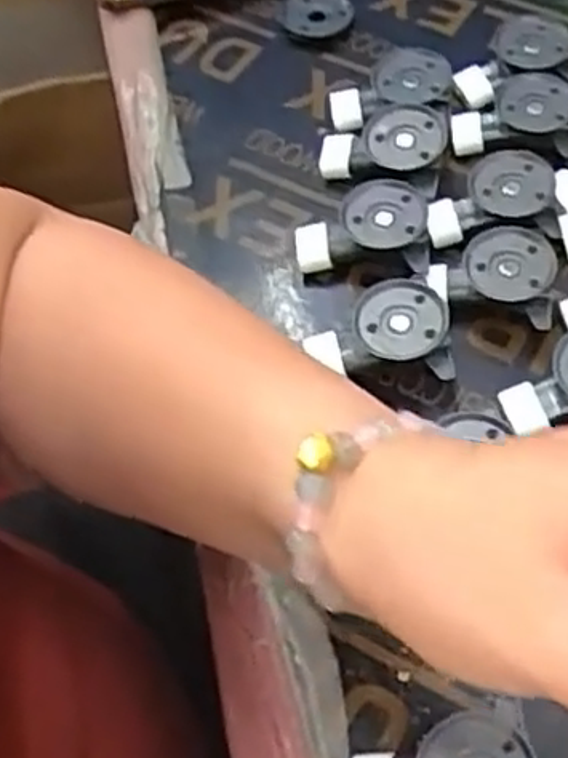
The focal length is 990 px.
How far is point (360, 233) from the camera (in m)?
0.471
